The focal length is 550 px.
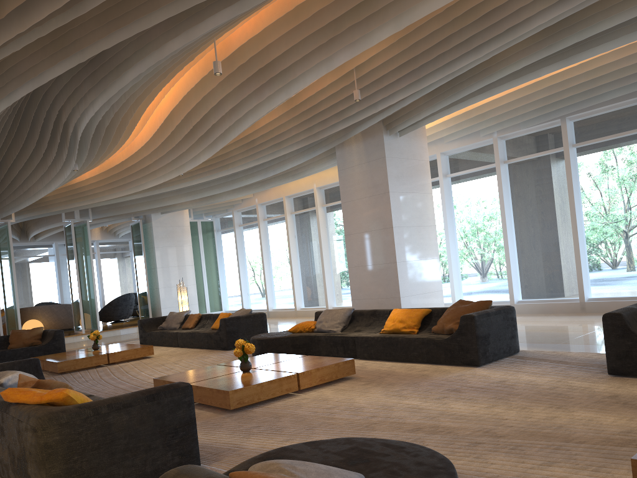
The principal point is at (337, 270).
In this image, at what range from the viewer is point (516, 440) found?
352cm

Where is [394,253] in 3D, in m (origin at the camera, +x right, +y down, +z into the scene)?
(1.01, -0.32, 9.76)

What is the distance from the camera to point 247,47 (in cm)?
658

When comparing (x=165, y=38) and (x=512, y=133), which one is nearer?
(x=165, y=38)

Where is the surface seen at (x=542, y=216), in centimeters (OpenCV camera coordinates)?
(389, -104, 1050)

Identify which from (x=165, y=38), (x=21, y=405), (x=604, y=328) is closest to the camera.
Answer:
(x=21, y=405)

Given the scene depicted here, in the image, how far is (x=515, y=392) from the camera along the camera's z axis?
474 centimetres

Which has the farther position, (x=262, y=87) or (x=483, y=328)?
(x=262, y=87)

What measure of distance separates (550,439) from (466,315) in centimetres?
259

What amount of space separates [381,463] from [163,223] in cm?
1577

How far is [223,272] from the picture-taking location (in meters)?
19.0

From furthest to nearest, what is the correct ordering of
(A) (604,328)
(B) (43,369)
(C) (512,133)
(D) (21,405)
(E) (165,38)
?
(C) (512,133)
(B) (43,369)
(E) (165,38)
(A) (604,328)
(D) (21,405)

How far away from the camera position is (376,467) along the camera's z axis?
2423 millimetres

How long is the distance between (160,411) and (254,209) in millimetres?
14338

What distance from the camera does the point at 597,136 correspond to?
9.66m

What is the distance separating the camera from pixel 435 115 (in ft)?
29.7

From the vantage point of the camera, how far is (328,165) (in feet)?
39.2

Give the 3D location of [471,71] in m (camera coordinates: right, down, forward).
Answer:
(1.83, -2.73, 7.54)

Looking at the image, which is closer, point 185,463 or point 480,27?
point 185,463

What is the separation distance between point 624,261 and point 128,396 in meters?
8.77

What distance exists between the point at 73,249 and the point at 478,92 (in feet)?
39.9

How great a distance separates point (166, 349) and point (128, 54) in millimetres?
6546

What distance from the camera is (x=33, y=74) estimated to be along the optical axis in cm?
584
